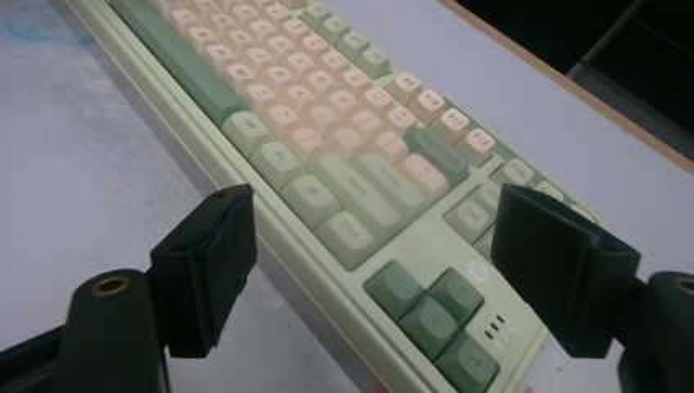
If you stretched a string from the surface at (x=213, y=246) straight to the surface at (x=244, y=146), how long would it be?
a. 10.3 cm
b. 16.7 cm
a.

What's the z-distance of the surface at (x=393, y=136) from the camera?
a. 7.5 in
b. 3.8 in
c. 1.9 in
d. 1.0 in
a.

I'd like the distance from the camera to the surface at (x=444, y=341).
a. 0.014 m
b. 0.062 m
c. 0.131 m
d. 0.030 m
c.

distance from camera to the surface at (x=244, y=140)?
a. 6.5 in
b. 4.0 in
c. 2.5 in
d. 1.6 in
a.

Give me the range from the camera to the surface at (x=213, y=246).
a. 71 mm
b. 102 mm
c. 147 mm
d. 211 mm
a.

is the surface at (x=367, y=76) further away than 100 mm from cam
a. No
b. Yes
b.

